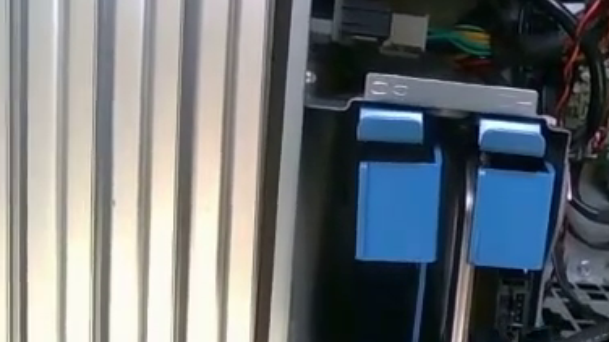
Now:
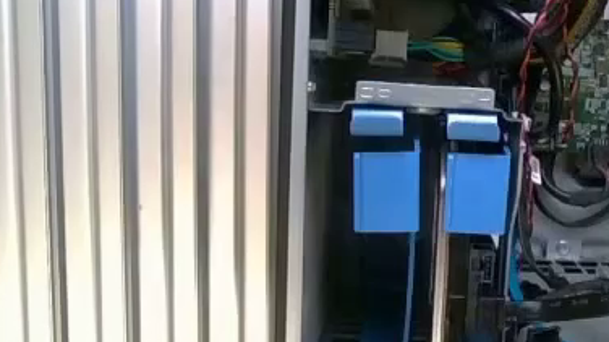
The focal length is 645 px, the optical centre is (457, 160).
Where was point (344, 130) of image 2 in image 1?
[348, 133]
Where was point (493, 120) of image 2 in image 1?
[535, 130]
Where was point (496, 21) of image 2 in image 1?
[524, 12]
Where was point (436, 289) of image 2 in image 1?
[454, 325]
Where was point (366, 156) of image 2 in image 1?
[375, 167]
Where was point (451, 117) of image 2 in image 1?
[484, 124]
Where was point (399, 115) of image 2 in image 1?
[418, 118]
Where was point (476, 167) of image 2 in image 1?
[513, 187]
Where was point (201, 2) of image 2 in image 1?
out of view
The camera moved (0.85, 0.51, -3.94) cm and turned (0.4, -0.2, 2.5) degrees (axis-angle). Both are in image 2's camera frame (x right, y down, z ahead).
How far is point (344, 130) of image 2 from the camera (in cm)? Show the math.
In image 1: (348, 133)
Lens distortion: small
With the camera's turn undone = (348, 133) rotated by (-0.4, 0.2, -2.5) degrees = (349, 142)
Disparity in y = 142 − 130 = 12 px
Pixels from centre = 142 − 160 = -18 px
Depth = (focal length × move down − pixels from centre × move ahead) / disparity = (645 × 0.51 − (-18) × (-3.94)) / 12 = (328.95 − 70.92) / 12 = 258.03 / 12 = 21.5 cm
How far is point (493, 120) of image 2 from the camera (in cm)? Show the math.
In image 1: (535, 130)
Lens distortion: small
With the camera's turn undone = (535, 130) rotated by (-0.4, 0.2, -2.5) degrees = (536, 131)
Disparity in x = 536 − 493 = 43 px
Pixels from centre = 536 − 457 = 79 px
Depth = (focal length × move right − pixels from centre × move ahead) / disparity = (645 × 0.85 − 79 × (-3.94)) / 43 = (548.25 − (-311.26)) / 43 = 859.51 / 43 = 20.0 cm
